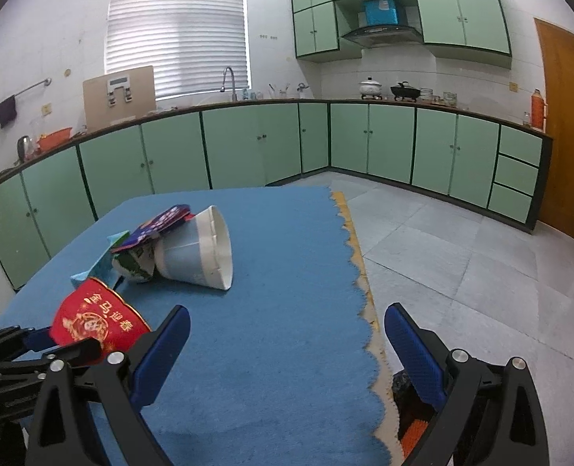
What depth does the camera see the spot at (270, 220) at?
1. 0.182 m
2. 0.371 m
2. 0.371 m
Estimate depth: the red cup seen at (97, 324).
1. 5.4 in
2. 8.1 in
1. 5.4 in
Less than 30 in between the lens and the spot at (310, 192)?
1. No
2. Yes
2. Yes
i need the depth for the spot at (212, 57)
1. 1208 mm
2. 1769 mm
2. 1769 mm
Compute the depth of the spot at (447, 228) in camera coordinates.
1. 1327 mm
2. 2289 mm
1. 1327 mm
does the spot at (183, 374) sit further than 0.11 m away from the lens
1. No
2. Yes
2. Yes
